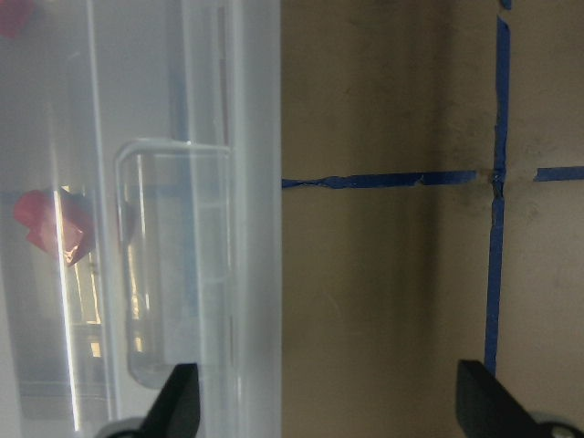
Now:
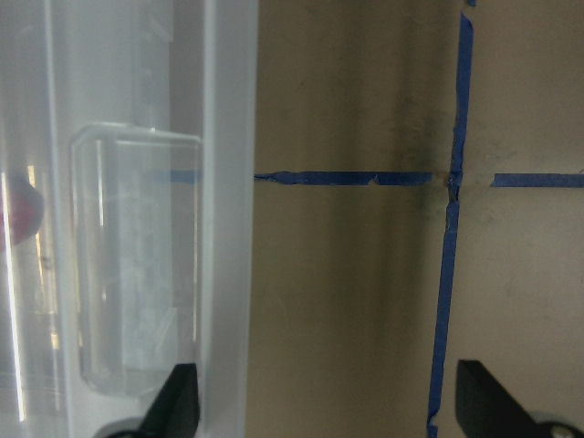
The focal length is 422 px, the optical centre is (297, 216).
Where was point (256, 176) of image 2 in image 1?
[306, 182]
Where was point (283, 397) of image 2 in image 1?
[339, 396]
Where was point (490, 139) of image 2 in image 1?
[531, 135]
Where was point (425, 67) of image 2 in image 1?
[465, 69]
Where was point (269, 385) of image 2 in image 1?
[325, 384]
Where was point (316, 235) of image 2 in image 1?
[365, 236]
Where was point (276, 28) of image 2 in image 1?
[321, 41]
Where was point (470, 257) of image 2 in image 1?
[517, 251]
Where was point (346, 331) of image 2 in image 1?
[398, 329]
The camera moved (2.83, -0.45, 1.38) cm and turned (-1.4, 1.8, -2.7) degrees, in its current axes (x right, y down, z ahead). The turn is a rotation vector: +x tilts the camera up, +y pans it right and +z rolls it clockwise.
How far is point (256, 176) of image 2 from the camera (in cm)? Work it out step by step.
In image 1: (306, 182)
Lens distortion: small
With the camera's turn undone = (306, 182) rotated by (1.4, -1.8, 2.7) degrees = (295, 172)
Parallax in x = 295 − 256 = 39 px
Pixels from centre = 295 − 297 = -2 px
Depth = (focal length × move right − pixels from centre × move ahead) ÷ parallax = (422 × 2.83 − (-2) × 1.38) ÷ 39 = (1194.26 − (-2.76)) ÷ 39 = 1197.02 ÷ 39 = 30.7 cm
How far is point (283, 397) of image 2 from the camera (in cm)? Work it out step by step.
In image 1: (339, 396)
Lens distortion: small
With the camera's turn undone = (339, 396) rotated by (1.4, -1.8, 2.7) degrees = (317, 385)
Parallax in x = 317 − 283 = 34 px
Pixels from centre = 317 − 297 = 20 px
Depth = (focal length × move right − pixels from centre × move ahead) ÷ parallax = (422 × 2.83 − 20 × 1.38) ÷ 34 = (1194.26 − 27.6) ÷ 34 = 1166.66 ÷ 34 = 34.3 cm
